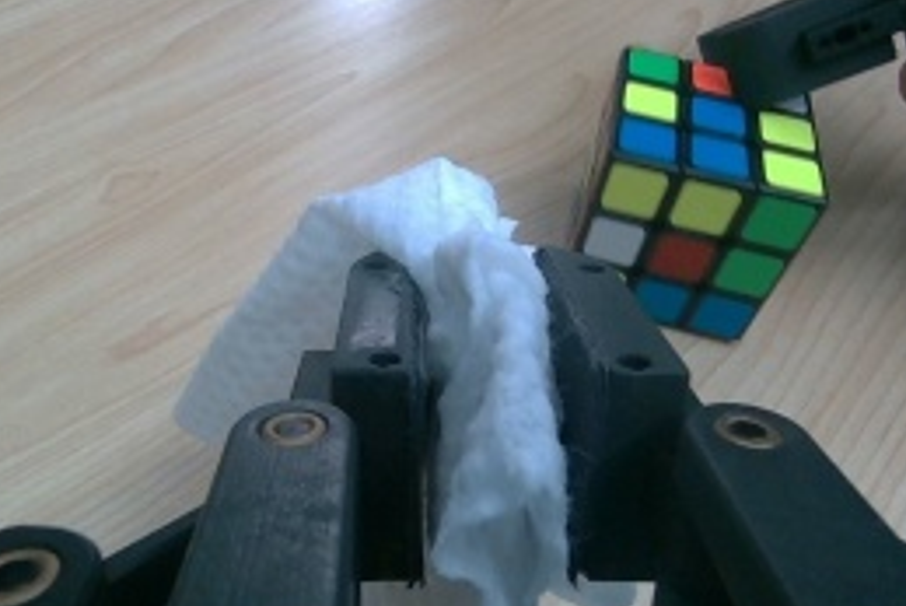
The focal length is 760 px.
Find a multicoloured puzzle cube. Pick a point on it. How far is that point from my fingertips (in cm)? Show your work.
Where the fingertips would meet: pixel (470, 338), depth ~ 11.4 cm
Multicoloured puzzle cube: pixel (708, 190), depth ~ 19.3 cm
Ahead = object depth - fingertip depth = 19.3 - 11.4 = 7.9 cm
Right of the fingertips ~ 6.7 cm
Down from the fingertips ~ -3.2 cm
Total distance = sqrt(ahead**2 + right**2 + down**2) = sqrt(7.9**2 + 6.7**2 + (-3.2)**2) = 10.8 cm
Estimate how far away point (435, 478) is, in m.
0.086
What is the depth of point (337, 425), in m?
0.071
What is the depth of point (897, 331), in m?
0.239
